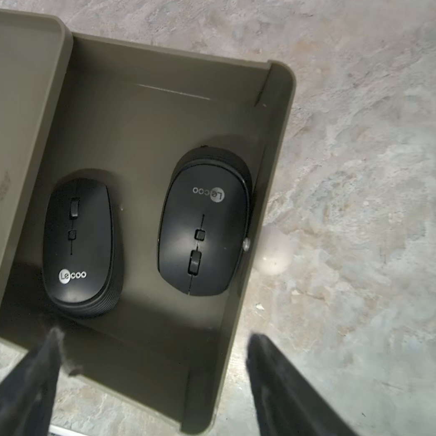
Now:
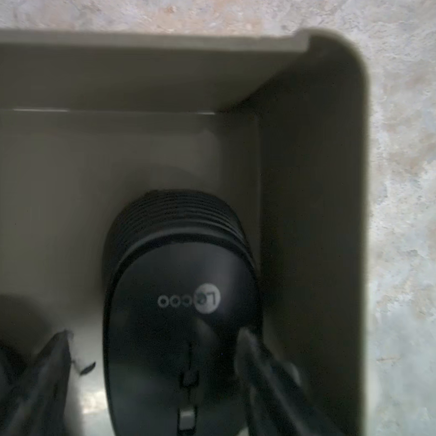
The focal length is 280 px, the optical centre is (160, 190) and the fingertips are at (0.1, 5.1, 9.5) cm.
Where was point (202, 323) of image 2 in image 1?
[212, 207]
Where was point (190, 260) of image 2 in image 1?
[213, 175]
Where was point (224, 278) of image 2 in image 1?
[228, 189]
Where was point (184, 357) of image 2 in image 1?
[199, 221]
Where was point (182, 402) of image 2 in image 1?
[194, 248]
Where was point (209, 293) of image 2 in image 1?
[218, 192]
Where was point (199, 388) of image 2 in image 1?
[204, 242]
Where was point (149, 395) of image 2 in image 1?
[179, 237]
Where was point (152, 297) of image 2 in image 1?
[191, 186]
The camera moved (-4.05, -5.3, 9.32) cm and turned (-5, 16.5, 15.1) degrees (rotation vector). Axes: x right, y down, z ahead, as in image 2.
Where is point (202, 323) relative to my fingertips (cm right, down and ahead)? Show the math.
In image 1: (212, 207)
Lens distortion: small
Without the rotation = (212, 207) rotated by (5, -16.5, -15.1) degrees = (131, 179)
Parallax in y = 179 − 323 = -144 px
Pixels from centre = 179 − 190 = -11 px
Depth = (focal length × move down − pixels from centre × move ahead) / parallax = (280 × (-5.3) − (-11) × 9.32) / (-144) = (-1484 − (-102.52)) / (-144) = -1381.48 / (-144) = 9.6 cm
Right of the camera ≈ 1.5 cm
Down from the camera ≈ 4.2 cm
Offset = (right, down, depth) − fingertips = (1.5, 4.2, 9.6) − (0.1, 5.1, 9.5) = (1.4, -0.9, 0.1) cm
Between the fingers? yes
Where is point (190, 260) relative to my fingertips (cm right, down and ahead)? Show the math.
In image 1: (213, 175)
Lens distortion: small
Without the rotation = (213, 175) rotated by (5, -16.5, -15.1) degrees = (124, 148)
Parallax in y = 148 − 260 = -112 px
Pixels from centre = 148 − 190 = -42 px
Depth = (focal length × move down − pixels from centre × move ahead) / parallax = (280 × (-5.3) − (-42) × 9.32) / (-112) = (-1484 − (-391.44)) / (-112) = -1092.56 / (-112) = 9.8 cm
Right of the camera = (x − centre x) × depth / focal length = (190 − 160) × 9.8 / 280 = 1.1 cm
Down from the camera = (y − centre y) × depth / focal length = (260 − 190) × 9.8 / 280 = 2.5 cm
Offset = (right, down, depth) − fingertips = (1.1, 2.5, 9.8) − (0.1, 5.1, 9.5) = (1.0, -2.6, 0.3) cm
Between the fingers? no
